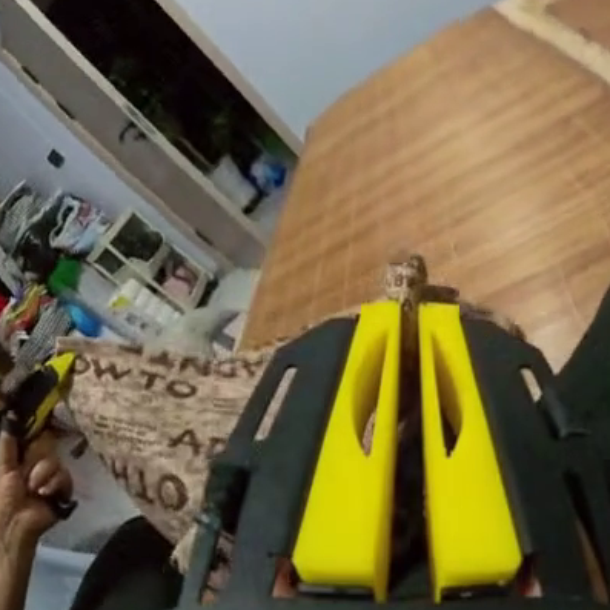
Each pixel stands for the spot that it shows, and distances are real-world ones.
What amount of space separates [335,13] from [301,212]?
1543mm

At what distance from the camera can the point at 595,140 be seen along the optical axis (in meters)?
0.55

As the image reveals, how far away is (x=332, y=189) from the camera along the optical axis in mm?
1165

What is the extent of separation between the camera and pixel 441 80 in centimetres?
117.1

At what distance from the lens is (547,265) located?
0.48 meters

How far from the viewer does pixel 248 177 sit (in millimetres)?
4465

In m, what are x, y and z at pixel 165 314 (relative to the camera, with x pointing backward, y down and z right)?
(-3.383, 0.064, -1.115)

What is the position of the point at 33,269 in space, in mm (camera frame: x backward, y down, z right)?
(-3189, -292, -2218)

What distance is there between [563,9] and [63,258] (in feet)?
11.68

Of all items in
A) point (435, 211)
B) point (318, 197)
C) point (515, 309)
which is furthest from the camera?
point (318, 197)

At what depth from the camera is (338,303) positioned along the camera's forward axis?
0.78 m

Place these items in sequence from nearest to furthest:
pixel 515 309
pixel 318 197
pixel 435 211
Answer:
pixel 515 309 → pixel 435 211 → pixel 318 197

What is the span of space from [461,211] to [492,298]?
226 millimetres

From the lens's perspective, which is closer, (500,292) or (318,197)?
(500,292)

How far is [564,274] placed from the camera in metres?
0.46

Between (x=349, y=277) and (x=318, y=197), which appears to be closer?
(x=349, y=277)

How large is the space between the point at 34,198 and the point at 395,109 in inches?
127.96

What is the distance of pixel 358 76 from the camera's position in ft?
7.41

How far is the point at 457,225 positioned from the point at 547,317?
0.28 meters

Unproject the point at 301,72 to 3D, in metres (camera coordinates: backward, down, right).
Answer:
(-2.349, -1.353, -0.070)

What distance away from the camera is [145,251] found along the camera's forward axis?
11.205ft

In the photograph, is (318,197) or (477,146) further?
(318,197)

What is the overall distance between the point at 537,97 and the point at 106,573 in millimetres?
1228
